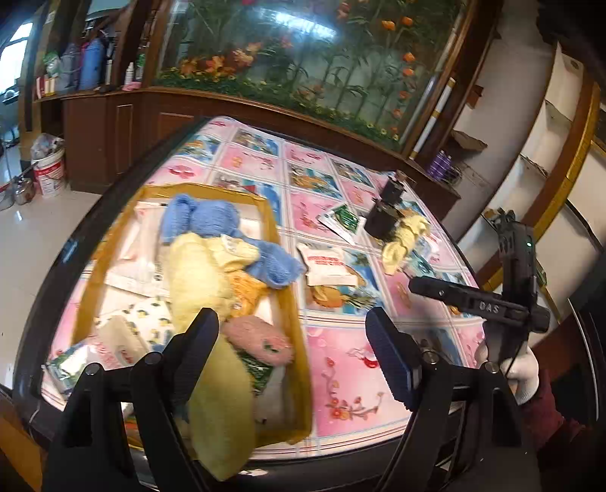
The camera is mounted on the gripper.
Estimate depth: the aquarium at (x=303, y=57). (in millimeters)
1035 millimetres from the camera.
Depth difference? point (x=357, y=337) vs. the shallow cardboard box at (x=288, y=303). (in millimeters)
About 46 millimetres.
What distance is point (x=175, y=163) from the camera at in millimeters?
The depth is 379 millimetres.
